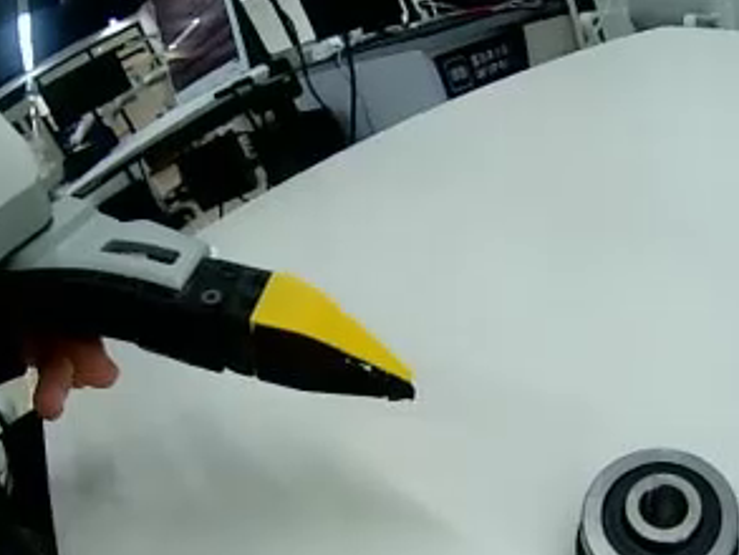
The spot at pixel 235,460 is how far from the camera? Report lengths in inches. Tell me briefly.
The range from the camera to the spot at pixel 235,460 is 7.8 inches.
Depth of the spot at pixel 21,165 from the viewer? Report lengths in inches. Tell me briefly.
The range from the camera to the spot at pixel 21,165 is 5.2 inches.
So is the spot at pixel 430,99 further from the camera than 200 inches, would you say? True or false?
false
